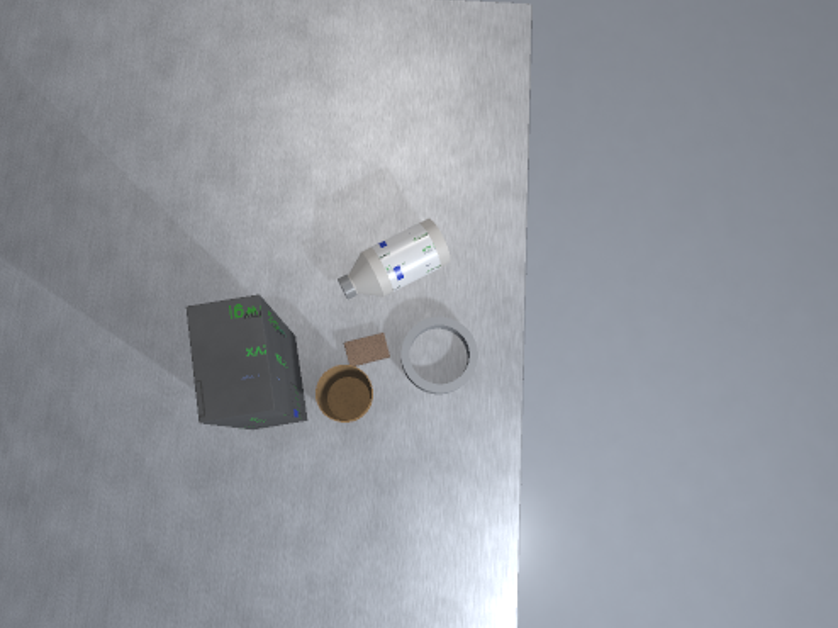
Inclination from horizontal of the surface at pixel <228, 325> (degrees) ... 0
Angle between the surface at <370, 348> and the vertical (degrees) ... 89
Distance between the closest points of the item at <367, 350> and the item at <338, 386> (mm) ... 10
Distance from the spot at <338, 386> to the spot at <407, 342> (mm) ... 106
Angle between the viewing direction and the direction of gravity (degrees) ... 13
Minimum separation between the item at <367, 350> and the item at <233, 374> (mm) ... 61
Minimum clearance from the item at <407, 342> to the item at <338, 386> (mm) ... 48
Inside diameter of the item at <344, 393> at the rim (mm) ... 64
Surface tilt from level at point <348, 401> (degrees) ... 0
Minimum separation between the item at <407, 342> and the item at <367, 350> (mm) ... 14
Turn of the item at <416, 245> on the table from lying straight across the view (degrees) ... 28
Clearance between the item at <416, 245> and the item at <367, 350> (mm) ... 45
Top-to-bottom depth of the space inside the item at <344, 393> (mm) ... 72
